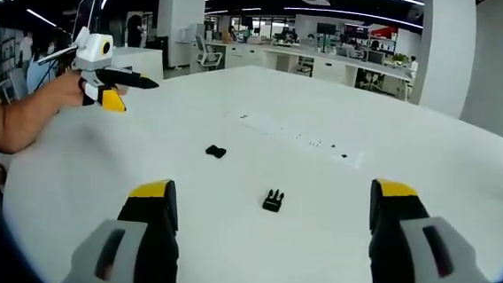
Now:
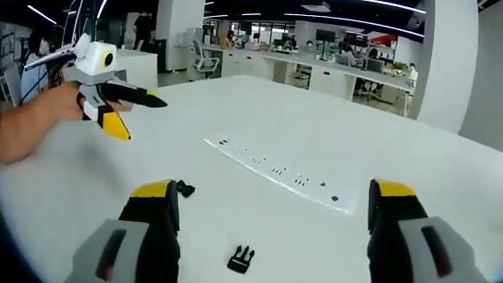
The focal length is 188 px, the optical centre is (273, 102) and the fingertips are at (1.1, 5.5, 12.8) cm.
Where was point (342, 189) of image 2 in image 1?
[349, 150]
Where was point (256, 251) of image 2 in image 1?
[285, 193]
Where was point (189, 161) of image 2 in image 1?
[210, 134]
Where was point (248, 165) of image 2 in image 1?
[268, 132]
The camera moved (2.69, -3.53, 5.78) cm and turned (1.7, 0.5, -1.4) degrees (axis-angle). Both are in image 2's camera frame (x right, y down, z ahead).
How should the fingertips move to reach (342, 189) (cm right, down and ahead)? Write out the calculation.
Same point in image 1: (349, 150)
Lens distortion: too large to triangulate
Depth ≈ 25.2 cm
Right of the camera ≈ 10.6 cm
Down from the camera ≈ 13.4 cm
From the fingertips = (right, down, depth) - fingertips = (10.6, 13.4, 25.2) - (1.1, 5.5, 12.8) = (9.5, 7.9, 12.4) cm
If I closed now, would that point be between the fingertips? no
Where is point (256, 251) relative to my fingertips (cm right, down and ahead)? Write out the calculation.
Same point in image 1: (285, 193)
Lens distortion: too large to triangulate
Depth ≈ 14.7 cm
Right of the camera ≈ -1.7 cm
Down from the camera ≈ 15.4 cm
From the fingertips = (right, down, depth) - fingertips = (-1.7, 15.4, 14.7) - (1.1, 5.5, 12.8) = (-2.8, 9.9, 1.9) cm
If I closed now, would that point be between the fingertips? no
